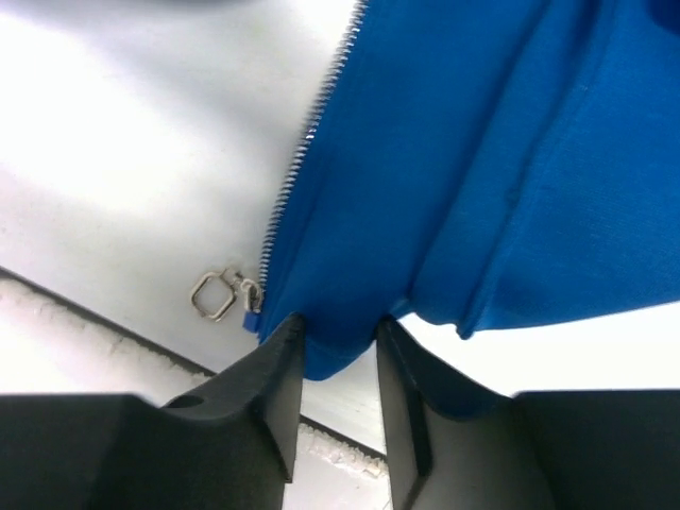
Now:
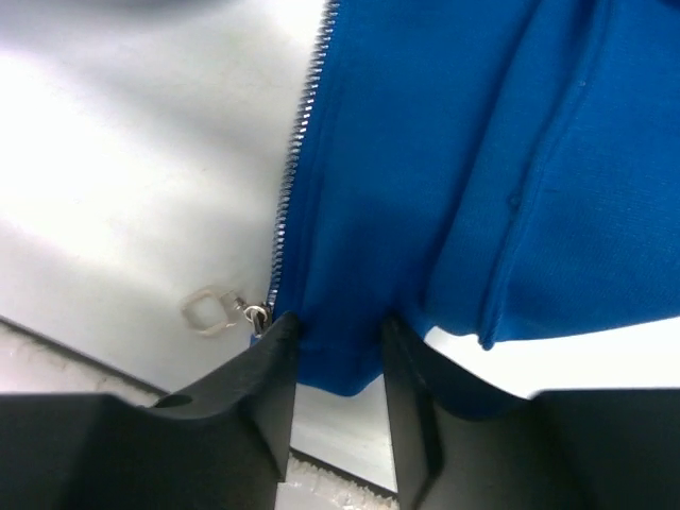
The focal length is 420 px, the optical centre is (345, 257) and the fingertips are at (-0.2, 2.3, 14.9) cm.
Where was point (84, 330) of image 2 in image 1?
[102, 294]
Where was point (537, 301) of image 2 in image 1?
[523, 295]
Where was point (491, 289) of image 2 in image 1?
[482, 283]
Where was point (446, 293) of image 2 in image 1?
[435, 286]
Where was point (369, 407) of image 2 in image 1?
[360, 375]
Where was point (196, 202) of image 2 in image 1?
[211, 181]
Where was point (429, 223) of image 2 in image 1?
[423, 218]
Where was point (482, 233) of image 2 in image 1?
[478, 227]
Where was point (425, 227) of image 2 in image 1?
[419, 222]
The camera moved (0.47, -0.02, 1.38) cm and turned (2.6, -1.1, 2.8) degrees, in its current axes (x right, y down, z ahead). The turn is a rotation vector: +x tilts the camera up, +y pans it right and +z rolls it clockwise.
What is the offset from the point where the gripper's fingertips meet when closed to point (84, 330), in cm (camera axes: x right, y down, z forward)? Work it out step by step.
In image 1: (102, 294)
Lens distortion: small
With the camera's turn undone = (102, 294) rotated by (-2.6, 1.1, -2.8) degrees = (114, 324)
Shift in x = 114 − 84 = 30 px
Pixels from centre = 114 − 345 = -231 px
Depth = (focal length × move right − pixels from centre × move ahead) / shift = (420 × 0.47 − (-231) × 1.38) / 30 = (197.4 − (-318.78)) / 30 = 516.18 / 30 = 17.2 cm
Right of the camera = (x − centre x) × depth / focal length = (84 − 345) × 17.2 / 420 = -10.7 cm
Down from the camera = (y − centre y) × depth / focal length = (330 − 257) × 17.2 / 420 = 3.0 cm
Offset = (right, down, depth) − fingertips = (-10.7, 3.0, 17.2) − (-0.2, 2.3, 14.9) = (-10.5, 0.7, 2.3) cm
Would closing now pinch that exact spot? no
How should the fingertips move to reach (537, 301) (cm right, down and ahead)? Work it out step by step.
In image 1: (523, 295)
Lens distortion: small
With the camera's turn undone = (523, 295) rotated by (-2.6, 1.1, -2.8) degrees = (536, 306)
Shift in y = 306 − 301 = 5 px, too small to triangulate
Depth by eye ≈ 13.1 cm
Right of the camera = (x − centre x) × depth / focal length = (537 − 345) × 13.1 / 420 = 6.0 cm
Down from the camera = (y − centre y) × depth / focal length = (301 − 257) × 13.1 / 420 = 1.4 cm
Offset = (right, down, depth) − fingertips = (6.0, 1.4, 13.1) − (-0.2, 2.3, 14.9) = (6.2, -0.9, -1.8) cm
Would closing now pinch that exact spot? no
